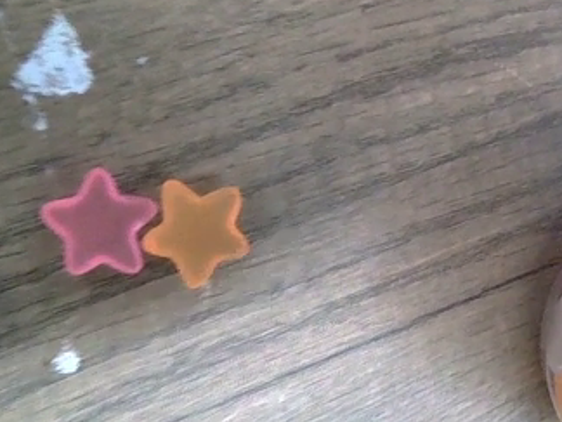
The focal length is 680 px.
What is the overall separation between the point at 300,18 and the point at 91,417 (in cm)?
9.7

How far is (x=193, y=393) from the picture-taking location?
15.2 centimetres

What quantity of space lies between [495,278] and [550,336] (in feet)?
0.069

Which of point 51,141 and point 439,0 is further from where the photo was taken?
point 439,0

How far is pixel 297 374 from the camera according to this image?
0.159 m

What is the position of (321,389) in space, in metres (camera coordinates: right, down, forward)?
(0.010, 0.043, 0.161)

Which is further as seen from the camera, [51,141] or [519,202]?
[519,202]

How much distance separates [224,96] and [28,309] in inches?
2.33

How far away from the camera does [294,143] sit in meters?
0.156

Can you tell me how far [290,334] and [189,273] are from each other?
29 mm

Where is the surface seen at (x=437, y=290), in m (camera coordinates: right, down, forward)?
(0.040, 0.020, 0.169)

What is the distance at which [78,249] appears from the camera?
5.44 inches

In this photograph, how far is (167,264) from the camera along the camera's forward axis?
0.149 m

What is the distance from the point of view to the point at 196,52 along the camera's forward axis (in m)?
0.148

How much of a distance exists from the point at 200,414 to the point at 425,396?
57 mm

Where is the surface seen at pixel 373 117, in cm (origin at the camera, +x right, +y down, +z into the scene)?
(2.2, -2.2, 16.1)

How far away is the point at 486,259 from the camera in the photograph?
6.81 inches

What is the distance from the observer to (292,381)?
0.159 metres

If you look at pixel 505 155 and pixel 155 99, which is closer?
pixel 155 99

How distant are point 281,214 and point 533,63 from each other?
0.079 metres

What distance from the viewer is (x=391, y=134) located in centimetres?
16.3
